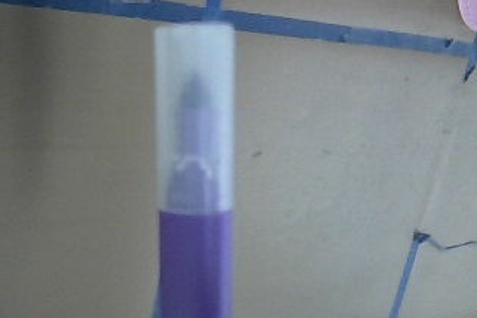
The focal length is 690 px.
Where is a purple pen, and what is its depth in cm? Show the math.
Location: (192, 52)
Edges: (161, 308), (231, 308)
Apparent size = 231 - 161 = 70 px
Actual size: about 1.5 cm
Distance from the camera = focal length * actual size / apparent size = 690 * 1.5 / 70 = 14.8 cm
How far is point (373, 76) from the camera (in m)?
0.436
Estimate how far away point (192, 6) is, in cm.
34.8
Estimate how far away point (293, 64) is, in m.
0.400
